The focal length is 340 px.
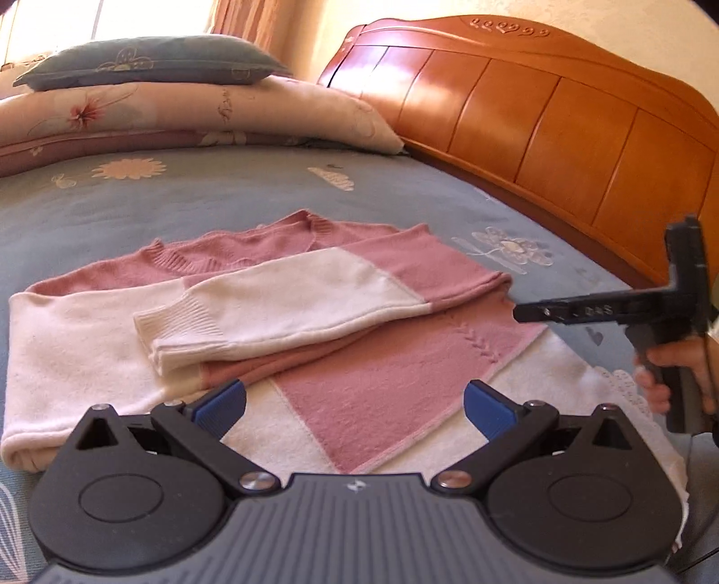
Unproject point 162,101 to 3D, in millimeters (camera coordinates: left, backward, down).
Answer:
(405, -521, -426)

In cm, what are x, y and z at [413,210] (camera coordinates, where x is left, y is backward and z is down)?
(-10.0, -55.7, -16.1)

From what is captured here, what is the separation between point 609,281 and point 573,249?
0.438ft

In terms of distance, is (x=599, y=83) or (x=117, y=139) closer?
(x=117, y=139)

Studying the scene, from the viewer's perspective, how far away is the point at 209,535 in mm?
41

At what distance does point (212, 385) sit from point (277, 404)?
40 millimetres

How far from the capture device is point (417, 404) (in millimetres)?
209

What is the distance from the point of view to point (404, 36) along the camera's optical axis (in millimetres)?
1051

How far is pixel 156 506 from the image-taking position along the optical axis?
0.145 ft

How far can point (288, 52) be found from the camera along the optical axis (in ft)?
5.94

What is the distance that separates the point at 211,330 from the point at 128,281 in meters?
0.10

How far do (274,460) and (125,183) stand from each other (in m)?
0.49

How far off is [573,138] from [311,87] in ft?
2.44

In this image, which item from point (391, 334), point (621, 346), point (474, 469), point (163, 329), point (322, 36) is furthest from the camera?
point (322, 36)

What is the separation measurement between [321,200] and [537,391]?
15.41 inches

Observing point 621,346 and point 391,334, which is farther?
point 621,346

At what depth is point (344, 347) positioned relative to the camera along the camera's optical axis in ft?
0.79

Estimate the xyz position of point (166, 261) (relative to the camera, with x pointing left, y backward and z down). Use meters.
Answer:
(0.171, -0.268, -0.039)

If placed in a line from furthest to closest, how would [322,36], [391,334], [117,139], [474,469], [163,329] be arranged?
1. [322,36]
2. [117,139]
3. [391,334]
4. [163,329]
5. [474,469]

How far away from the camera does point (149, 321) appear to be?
0.19 metres

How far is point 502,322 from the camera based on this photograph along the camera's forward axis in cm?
31.3

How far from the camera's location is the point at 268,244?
33.6 cm

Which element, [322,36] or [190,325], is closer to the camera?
[190,325]
